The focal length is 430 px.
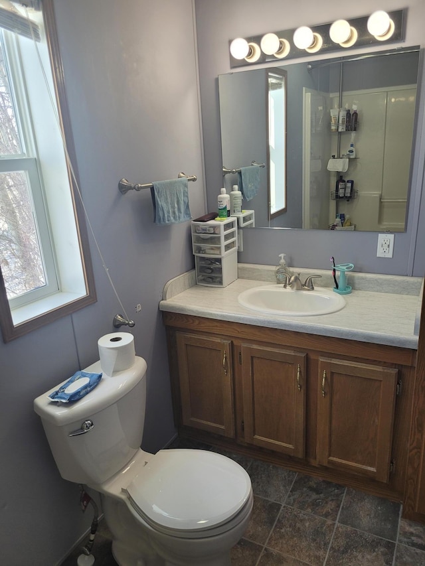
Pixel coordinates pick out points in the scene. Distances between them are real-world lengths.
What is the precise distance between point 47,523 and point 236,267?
4.88ft

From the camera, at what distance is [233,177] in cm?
237

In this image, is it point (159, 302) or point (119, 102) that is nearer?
point (119, 102)

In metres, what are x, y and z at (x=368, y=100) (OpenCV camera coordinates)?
(0.70, -0.82, 1.93)

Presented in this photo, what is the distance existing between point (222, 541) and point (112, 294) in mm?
1004

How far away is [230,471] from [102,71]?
157cm

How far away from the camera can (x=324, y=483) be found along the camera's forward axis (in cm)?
202

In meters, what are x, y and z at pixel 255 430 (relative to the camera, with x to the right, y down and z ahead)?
(0.21, 0.73, 2.12)

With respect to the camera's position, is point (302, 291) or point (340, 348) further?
point (302, 291)

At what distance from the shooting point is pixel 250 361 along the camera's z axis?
6.57 feet

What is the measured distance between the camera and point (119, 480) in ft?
5.08

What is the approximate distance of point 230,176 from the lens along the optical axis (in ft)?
7.79

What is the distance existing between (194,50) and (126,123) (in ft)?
2.38

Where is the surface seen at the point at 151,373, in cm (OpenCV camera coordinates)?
(-30, 45, 212)

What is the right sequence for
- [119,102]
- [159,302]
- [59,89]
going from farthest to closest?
1. [159,302]
2. [119,102]
3. [59,89]

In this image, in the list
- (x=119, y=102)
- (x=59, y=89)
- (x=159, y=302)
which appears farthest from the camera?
(x=159, y=302)

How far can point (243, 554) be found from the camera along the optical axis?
5.57ft

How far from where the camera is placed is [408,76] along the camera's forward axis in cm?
184

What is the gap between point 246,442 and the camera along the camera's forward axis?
2.17 metres

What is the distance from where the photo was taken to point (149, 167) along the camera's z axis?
6.46ft

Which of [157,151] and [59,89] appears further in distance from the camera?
[157,151]

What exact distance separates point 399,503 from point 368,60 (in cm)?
195

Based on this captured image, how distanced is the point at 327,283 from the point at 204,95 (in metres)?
1.19
